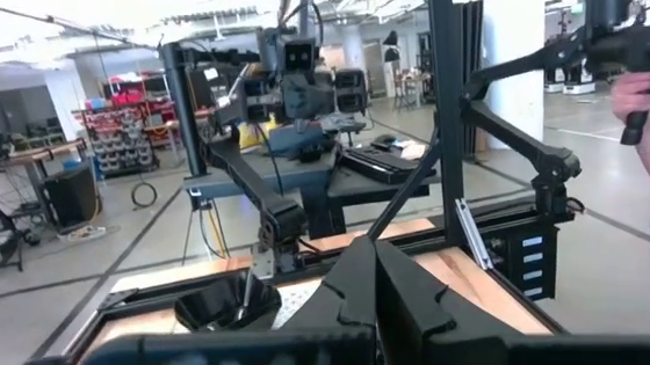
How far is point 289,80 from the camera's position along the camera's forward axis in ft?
1.744

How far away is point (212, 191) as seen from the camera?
3.738 ft

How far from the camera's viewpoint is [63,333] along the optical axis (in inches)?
90.95

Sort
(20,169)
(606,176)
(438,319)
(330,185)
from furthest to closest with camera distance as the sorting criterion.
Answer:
(20,169), (606,176), (330,185), (438,319)

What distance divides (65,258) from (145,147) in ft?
6.347

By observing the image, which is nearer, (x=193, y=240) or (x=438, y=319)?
(x=438, y=319)

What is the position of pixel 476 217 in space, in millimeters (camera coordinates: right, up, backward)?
(352, -81, -855)

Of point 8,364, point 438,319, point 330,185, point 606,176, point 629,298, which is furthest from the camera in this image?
point 606,176

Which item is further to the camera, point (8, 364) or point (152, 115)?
point (152, 115)

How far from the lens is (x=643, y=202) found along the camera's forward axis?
2.570 meters

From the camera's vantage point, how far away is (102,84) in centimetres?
477.2

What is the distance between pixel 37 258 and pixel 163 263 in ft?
4.867

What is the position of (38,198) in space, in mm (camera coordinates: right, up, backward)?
(-3043, -174, -4114)

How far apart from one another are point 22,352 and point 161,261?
3.387 feet

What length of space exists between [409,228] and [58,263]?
3.593 meters

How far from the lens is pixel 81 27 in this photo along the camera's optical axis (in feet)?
14.242

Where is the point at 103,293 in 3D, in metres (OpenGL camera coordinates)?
(-1.571, -0.794, -2.718)

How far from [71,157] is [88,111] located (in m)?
0.590

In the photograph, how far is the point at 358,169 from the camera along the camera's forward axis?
48.85 inches

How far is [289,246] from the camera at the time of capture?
30.53 inches

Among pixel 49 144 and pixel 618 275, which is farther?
pixel 49 144

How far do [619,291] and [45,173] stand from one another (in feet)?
17.090

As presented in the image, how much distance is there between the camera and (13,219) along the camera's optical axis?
12.924 ft
